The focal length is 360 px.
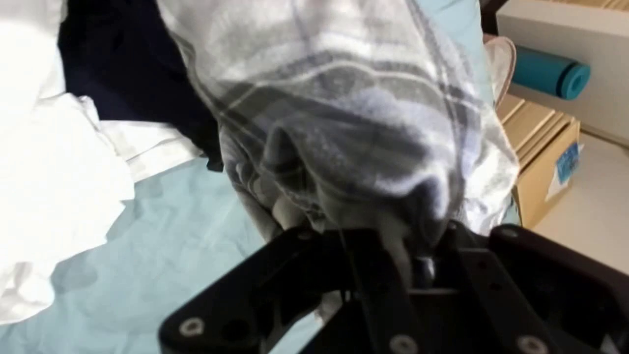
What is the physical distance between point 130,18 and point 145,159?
19.0cm

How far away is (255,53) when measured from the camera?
133 mm

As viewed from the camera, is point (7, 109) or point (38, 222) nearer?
point (7, 109)

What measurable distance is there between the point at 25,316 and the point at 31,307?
0.47 inches

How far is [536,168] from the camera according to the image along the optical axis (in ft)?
5.019

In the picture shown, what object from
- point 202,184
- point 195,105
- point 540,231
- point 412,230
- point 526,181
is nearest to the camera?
point 412,230

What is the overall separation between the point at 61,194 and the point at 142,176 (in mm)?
103

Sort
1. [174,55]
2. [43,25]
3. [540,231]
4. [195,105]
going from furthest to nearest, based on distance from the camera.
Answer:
[540,231] → [195,105] → [174,55] → [43,25]

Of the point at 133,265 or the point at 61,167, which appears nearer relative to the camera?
the point at 61,167

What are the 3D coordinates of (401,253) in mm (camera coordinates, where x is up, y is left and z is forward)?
(-26, -29, 123)

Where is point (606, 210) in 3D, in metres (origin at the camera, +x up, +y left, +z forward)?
(-0.153, -1.363, 1.699)

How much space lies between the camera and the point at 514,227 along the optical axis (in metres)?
0.125

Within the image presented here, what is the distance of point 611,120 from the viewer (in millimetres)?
1718

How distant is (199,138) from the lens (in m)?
0.450

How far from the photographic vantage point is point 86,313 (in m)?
0.581

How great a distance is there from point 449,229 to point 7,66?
0.350 meters

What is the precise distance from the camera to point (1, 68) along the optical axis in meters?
0.285

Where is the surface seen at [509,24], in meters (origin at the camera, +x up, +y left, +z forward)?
(0.793, -0.999, 1.865)

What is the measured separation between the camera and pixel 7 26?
0.909 feet

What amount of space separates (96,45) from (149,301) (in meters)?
0.468

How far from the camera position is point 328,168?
122 millimetres

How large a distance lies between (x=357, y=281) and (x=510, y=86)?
2117 mm

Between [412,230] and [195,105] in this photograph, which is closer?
[412,230]
